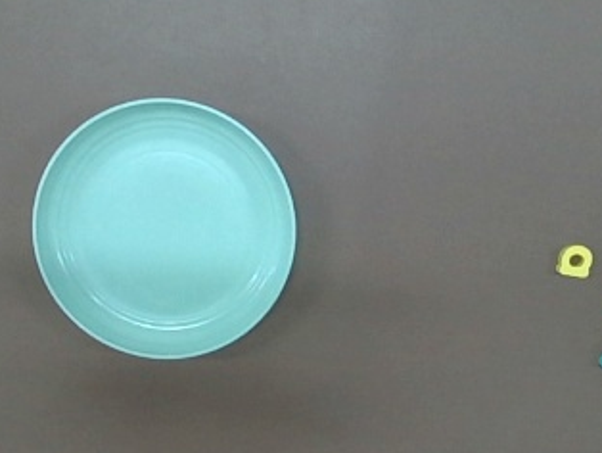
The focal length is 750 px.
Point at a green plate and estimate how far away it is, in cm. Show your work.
Pixel: (165, 215)
Edges: (33, 229), (294, 229)
Span in pixels = 294 − 33 = 261 px
Physical span ≈ 19.7 cm
Distance = focal length × physical span ÷ span in pixels = 750 × 19.7 ÷ 261 = 56.6 cm
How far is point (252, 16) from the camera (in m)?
0.550
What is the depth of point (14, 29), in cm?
55.3
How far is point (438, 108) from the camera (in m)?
0.564
